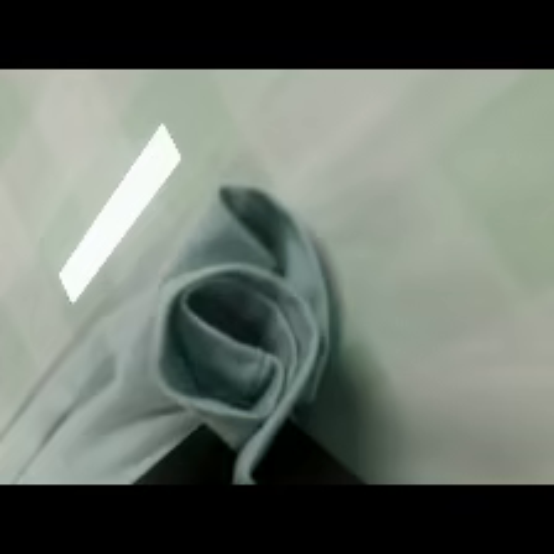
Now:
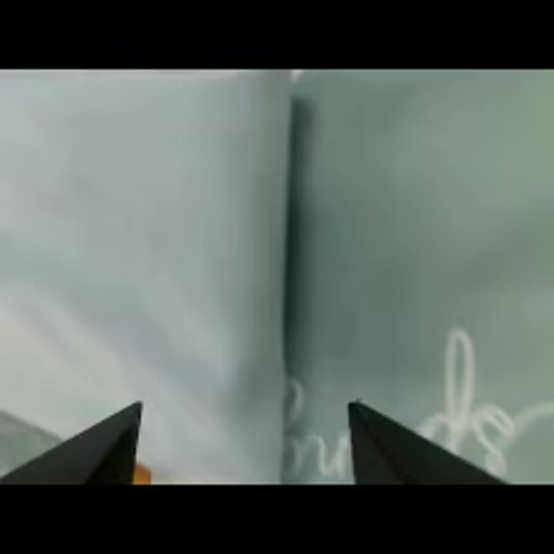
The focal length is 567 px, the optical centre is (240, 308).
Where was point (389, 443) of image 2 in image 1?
on the gripper
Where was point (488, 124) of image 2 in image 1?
out of view
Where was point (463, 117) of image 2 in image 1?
out of view
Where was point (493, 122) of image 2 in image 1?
out of view
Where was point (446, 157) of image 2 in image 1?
out of view
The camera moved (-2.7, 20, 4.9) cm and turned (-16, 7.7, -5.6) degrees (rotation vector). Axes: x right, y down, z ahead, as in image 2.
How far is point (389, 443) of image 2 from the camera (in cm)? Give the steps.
Match in image 1: it moves with the camera, so can't triangulate
Depth by eye ≈ 16.0 cm
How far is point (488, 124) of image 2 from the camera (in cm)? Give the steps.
Match in image 1: out of view, so can't triangulate
Depth by eye ≈ 14.0 cm
